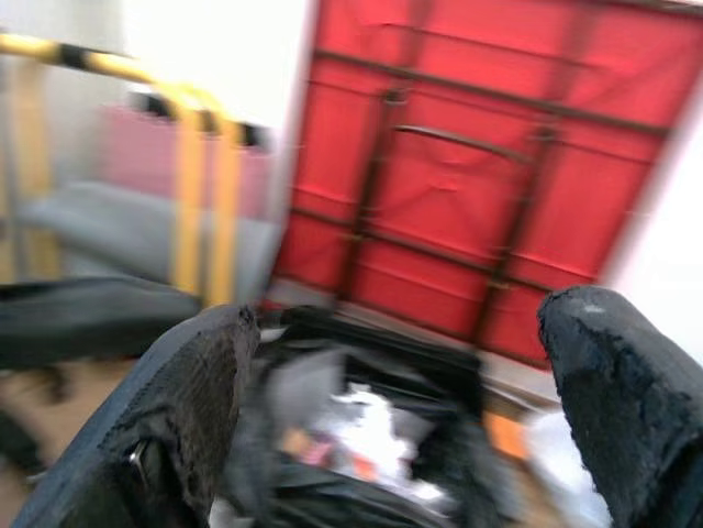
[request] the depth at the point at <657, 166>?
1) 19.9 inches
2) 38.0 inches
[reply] 2)
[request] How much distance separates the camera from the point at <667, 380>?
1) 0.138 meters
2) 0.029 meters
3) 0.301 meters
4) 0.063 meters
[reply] 4)
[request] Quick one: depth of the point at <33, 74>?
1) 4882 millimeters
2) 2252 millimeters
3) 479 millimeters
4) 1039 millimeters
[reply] 4)
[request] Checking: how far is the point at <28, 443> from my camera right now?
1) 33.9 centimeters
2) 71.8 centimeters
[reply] 2)
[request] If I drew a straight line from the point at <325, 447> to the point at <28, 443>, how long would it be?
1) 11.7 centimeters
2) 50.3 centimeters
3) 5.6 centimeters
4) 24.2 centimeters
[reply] 2)
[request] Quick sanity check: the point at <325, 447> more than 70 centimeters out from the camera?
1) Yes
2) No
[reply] 1)
